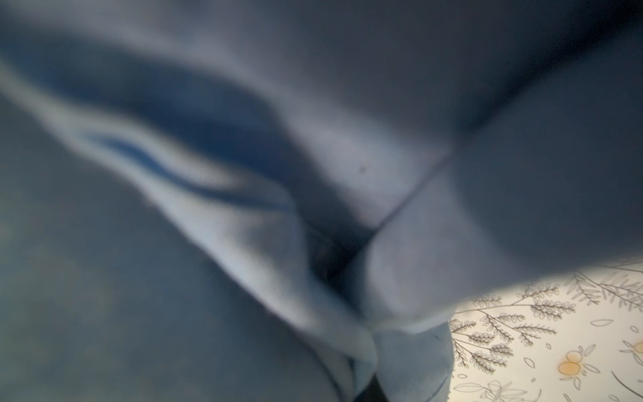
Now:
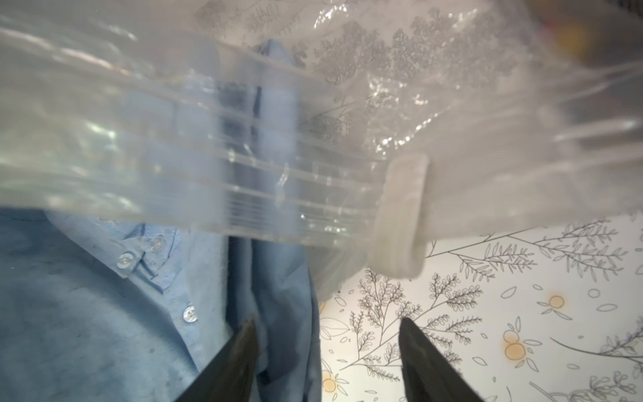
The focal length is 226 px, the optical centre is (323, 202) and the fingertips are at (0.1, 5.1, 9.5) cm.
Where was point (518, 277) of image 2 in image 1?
[622, 313]
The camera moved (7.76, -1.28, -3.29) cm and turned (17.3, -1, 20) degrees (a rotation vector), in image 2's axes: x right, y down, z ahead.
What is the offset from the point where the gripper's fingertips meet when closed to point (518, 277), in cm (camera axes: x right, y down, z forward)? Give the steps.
Match in image 1: (622, 313)
Lens distortion: small
Corrected for the turn = (622, 313) rotated by (-17.3, 1, -20) degrees = (712, 276)
Shift in x = 712 - 518 = 194 px
Pixels from centre = 712 - 323 = 389 px
Depth = (focal length * move right - pixels from centre * move ahead) / shift = (226 * 7.76 - 389 * (-3.29)) / 194 = (1753.76 - (-1279.81)) / 194 = 3033.57 / 194 = 15.6 cm
Right of the camera ~ 13.6 cm
Down from the camera ~ 4.9 cm
Offset = (right, down, depth) - fingertips = (13.6, 4.9, 15.6) - (0.1, 5.1, 9.5) = (13.5, -0.2, 6.1) cm
Would closing now pinch that exact spot? no
